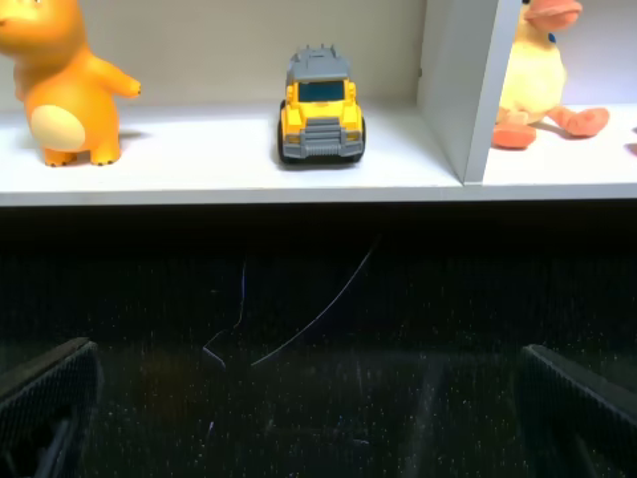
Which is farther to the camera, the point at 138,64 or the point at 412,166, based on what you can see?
the point at 138,64

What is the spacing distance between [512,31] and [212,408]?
0.275 meters

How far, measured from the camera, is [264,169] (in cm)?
31.6

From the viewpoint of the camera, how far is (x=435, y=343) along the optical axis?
0.302 metres

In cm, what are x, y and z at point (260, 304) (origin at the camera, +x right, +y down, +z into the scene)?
(-4.5, 5.1, 33.0)

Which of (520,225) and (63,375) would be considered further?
(520,225)

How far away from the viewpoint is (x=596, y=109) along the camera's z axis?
35.6cm

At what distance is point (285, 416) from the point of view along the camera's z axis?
251mm

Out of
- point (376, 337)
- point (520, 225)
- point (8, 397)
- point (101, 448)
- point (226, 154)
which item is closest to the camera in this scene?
point (8, 397)

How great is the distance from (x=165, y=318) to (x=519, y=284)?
0.914ft

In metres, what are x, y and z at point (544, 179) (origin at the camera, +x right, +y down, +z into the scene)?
(0.149, -0.039, 0.297)

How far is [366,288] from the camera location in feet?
1.140

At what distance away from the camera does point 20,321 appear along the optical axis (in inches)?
12.18

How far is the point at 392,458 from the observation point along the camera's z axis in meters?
0.233

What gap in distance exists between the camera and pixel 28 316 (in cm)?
31.5

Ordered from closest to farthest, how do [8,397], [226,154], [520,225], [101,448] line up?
1. [8,397]
2. [101,448]
3. [226,154]
4. [520,225]

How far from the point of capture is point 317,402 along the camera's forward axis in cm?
25.9

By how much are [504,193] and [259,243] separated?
0.209m

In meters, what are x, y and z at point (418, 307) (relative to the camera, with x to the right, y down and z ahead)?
(0.074, 0.052, 0.331)

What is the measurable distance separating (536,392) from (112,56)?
486 mm

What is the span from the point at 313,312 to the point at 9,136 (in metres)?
0.343

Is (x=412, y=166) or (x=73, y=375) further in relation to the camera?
(x=412, y=166)

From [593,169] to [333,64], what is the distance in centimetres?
19.2
